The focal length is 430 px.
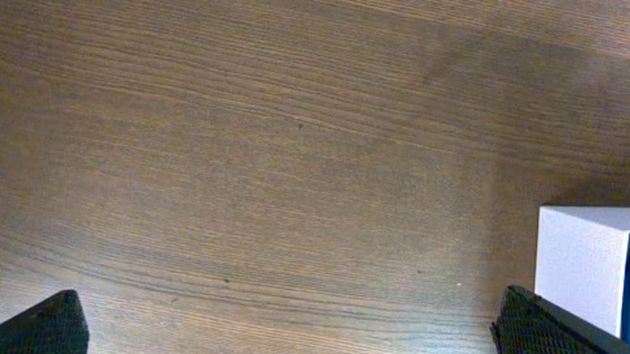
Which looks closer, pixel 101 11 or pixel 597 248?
pixel 597 248

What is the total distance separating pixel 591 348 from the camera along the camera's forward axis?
0.227 ft

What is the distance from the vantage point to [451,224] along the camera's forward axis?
1.206ft

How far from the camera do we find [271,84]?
0.35 metres

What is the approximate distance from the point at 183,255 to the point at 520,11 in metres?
0.35

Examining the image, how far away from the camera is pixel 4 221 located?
34.5 cm

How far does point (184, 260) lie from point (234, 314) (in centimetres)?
6.3

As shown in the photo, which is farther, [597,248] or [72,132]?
[72,132]

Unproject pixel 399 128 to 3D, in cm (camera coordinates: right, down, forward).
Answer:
(7.0, -4.1, 35.7)

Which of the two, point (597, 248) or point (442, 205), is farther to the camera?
point (442, 205)

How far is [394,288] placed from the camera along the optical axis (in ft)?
1.22

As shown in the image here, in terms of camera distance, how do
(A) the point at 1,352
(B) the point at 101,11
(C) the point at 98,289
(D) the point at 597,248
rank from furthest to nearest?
(C) the point at 98,289 > (B) the point at 101,11 > (D) the point at 597,248 > (A) the point at 1,352

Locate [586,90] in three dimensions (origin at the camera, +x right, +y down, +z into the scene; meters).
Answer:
(0.228, -0.073, 0.363)

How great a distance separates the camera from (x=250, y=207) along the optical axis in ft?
1.17

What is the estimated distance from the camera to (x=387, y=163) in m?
0.36

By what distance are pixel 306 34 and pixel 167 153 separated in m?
0.15

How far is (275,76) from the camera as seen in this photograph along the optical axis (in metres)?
0.35

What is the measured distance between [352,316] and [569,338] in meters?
0.31

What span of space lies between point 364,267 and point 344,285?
0.02 metres

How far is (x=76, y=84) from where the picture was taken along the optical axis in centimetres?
33.8

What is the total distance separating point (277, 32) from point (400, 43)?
0.335 ft

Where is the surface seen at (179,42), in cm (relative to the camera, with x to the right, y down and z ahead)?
(-11.2, -11.1, 34.0)

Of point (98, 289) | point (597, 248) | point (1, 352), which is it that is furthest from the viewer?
point (98, 289)
